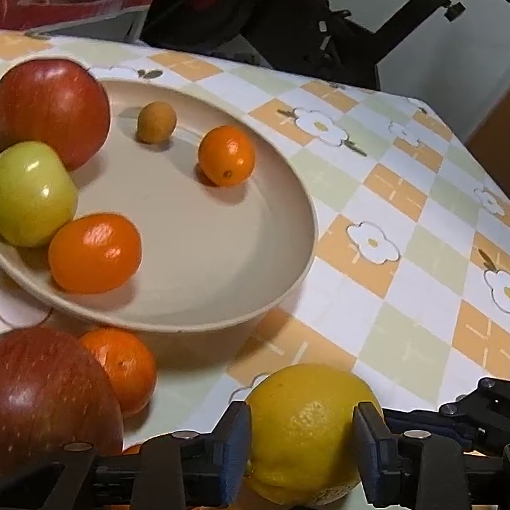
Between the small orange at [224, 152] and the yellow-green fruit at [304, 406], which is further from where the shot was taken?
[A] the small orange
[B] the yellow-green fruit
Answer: [A]
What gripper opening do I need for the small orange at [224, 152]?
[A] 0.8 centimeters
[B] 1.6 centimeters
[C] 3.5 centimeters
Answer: [C]
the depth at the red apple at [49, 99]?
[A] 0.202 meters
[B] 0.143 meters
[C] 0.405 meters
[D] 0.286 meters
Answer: [A]
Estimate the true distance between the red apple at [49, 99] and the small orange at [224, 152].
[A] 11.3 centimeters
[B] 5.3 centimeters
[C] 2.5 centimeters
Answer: [A]
